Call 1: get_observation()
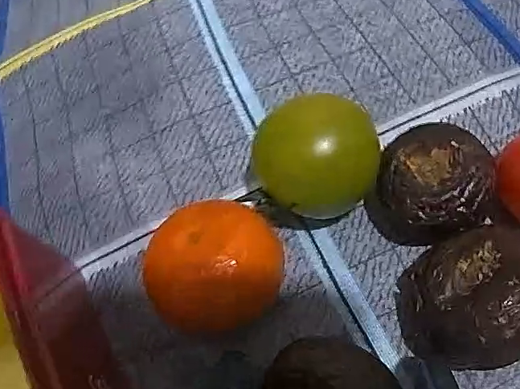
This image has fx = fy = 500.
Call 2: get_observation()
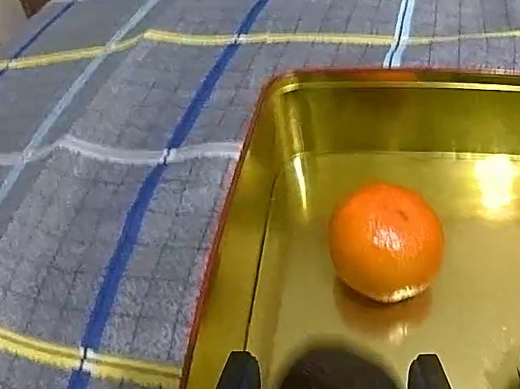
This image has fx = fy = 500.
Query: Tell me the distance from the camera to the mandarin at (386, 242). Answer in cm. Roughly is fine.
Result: About 16 cm
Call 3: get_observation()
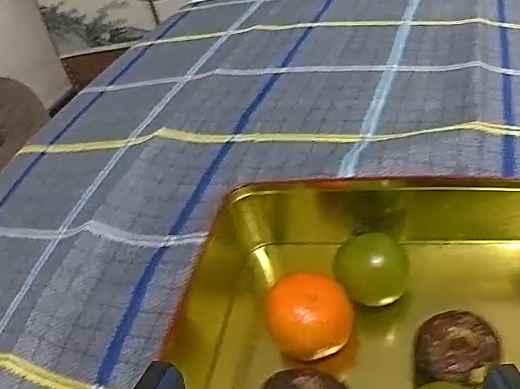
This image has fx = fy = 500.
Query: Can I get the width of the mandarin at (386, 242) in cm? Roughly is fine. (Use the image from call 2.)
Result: About 4 cm
